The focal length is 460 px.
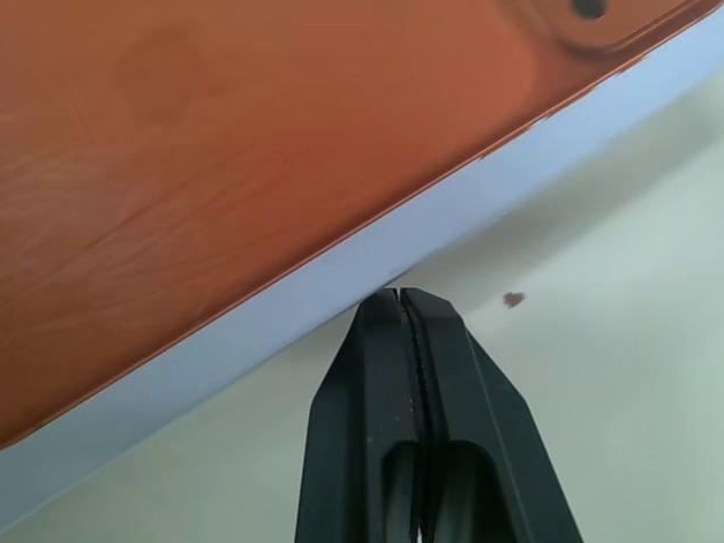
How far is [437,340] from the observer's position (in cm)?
7.2

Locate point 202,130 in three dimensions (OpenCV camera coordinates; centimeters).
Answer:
(-3.2, -2.8, 9.1)

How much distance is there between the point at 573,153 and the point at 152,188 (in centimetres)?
8.2

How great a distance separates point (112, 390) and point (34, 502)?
0.077 feet

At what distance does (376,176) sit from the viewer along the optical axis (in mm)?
92

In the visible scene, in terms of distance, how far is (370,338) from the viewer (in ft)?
0.241

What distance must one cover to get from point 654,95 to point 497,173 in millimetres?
37

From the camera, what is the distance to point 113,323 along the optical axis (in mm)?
85

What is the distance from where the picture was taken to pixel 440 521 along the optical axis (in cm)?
6.5

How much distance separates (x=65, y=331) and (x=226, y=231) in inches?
1.39

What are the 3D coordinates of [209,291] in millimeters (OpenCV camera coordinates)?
(-29, 4, 87)

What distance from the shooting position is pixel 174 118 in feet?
0.297

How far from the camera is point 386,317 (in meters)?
0.079

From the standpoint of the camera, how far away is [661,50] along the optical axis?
89mm

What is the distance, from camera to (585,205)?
0.134 meters

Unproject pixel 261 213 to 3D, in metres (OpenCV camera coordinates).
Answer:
(-0.020, -0.011, 0.090)

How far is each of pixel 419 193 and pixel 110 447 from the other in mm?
70

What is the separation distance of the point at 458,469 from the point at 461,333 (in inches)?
0.86
